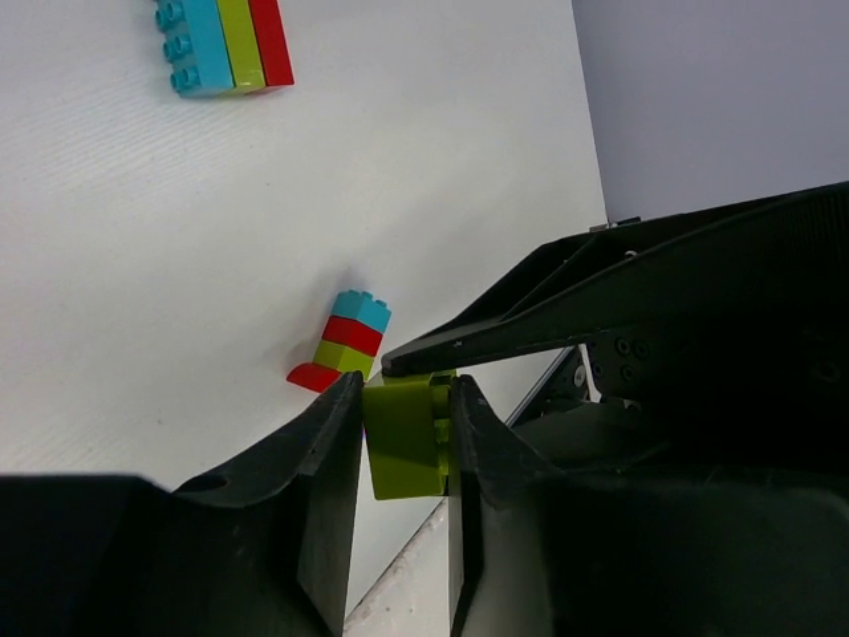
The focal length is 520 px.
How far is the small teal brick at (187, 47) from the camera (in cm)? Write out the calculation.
Actual span ≈ 3.5 cm
Edges: (164, 53), (225, 39)
Span in pixels = √((225 - 164)² + (53 - 39)²) = 63 px
Distance from the camera = focal length × actual span / span in pixels = 520 × 3.5 / 63 = 28.9 cm
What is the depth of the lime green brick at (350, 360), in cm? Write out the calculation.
Actual span ≈ 4.2 cm
Edges: (317, 350), (370, 367)
Span in pixels = √((370 - 317)² + (367 - 350)²) = 56 px
Distance from the camera = focal length × actual span / span in pixels = 520 × 4.2 / 56 = 39.0 cm
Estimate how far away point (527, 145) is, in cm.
55.4
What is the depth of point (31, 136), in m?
0.254
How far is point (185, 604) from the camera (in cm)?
4.6
